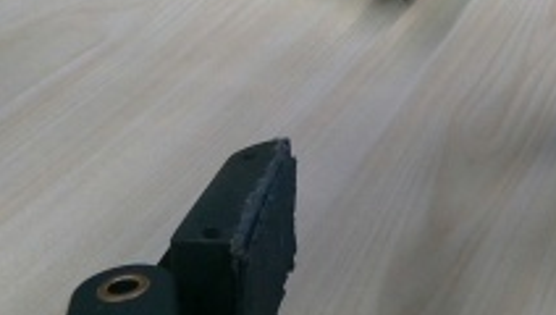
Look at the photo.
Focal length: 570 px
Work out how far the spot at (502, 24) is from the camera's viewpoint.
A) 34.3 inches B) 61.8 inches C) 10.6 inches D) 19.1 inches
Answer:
C) 10.6 inches
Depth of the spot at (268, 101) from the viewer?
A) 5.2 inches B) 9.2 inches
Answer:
B) 9.2 inches
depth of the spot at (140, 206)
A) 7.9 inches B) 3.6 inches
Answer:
A) 7.9 inches
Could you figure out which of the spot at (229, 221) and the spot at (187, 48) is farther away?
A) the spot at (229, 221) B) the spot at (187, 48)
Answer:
B) the spot at (187, 48)
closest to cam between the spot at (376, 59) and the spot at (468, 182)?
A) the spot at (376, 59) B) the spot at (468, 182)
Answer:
B) the spot at (468, 182)
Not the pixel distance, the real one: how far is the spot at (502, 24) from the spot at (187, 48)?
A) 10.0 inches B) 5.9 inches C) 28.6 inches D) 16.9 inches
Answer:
B) 5.9 inches
